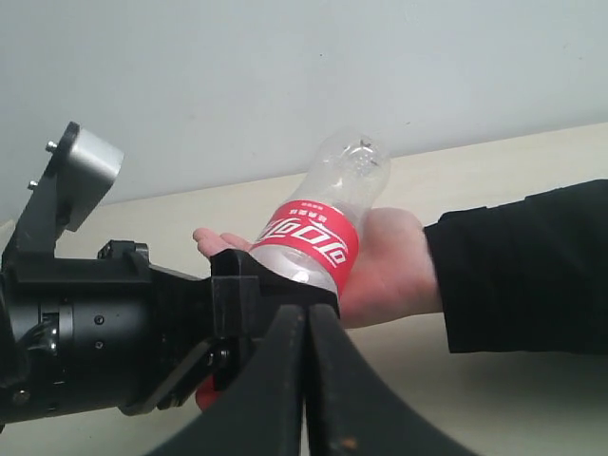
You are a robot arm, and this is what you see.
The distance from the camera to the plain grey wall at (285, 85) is 653 millimetres.
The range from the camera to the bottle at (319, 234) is 226 millimetres.
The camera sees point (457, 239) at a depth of 285 millimetres.
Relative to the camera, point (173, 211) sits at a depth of 756 millimetres.
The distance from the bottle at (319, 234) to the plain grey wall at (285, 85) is 467 millimetres.
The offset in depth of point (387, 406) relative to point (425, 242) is -219 millimetres.
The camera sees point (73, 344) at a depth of 180 millimetres.
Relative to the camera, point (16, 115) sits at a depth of 800 millimetres.
